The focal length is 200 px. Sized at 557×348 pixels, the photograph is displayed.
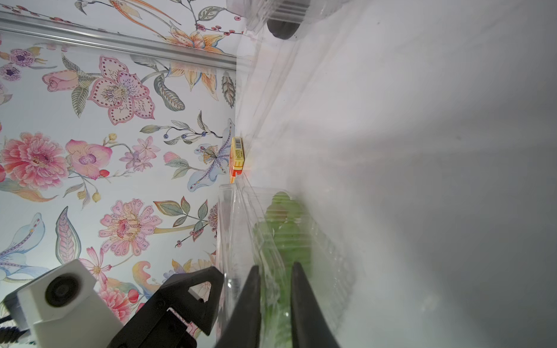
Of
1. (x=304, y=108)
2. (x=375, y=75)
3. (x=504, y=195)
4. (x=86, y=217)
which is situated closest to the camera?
(x=504, y=195)

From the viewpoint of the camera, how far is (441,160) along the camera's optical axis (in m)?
0.078

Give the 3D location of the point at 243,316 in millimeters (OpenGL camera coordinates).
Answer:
(-12, -44, -67)

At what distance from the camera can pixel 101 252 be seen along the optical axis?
53.5cm

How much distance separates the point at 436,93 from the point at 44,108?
0.756 metres

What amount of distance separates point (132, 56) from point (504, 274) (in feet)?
2.407

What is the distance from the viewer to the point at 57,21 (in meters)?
0.438

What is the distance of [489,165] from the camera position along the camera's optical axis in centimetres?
6.5

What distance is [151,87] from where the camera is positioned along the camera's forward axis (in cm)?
54.5

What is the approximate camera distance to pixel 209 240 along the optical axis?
63.6 centimetres

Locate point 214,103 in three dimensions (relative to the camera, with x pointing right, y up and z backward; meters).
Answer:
(-0.200, 0.204, -0.610)

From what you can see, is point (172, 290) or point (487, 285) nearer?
point (487, 285)

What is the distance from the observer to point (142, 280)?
577mm

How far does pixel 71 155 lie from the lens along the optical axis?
0.495 meters

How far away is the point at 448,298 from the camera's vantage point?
78mm

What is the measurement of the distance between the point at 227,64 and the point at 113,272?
643 millimetres

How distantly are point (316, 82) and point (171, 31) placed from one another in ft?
1.654

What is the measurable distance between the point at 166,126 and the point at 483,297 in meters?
0.656

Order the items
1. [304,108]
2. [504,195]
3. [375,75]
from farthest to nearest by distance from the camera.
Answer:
1. [304,108]
2. [375,75]
3. [504,195]

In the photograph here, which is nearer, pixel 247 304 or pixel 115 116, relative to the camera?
pixel 247 304

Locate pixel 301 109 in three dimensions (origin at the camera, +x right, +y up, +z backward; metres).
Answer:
(0.021, 0.057, -0.184)

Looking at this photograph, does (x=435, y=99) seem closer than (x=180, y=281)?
Yes

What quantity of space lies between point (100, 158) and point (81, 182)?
72 millimetres
